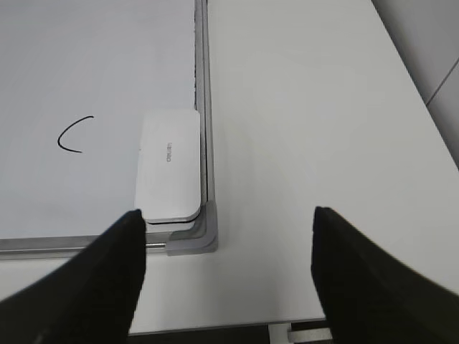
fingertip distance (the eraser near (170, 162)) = 229 millimeters.
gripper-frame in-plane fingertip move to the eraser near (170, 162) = Left by 52 millimeters and down by 71 millimeters.
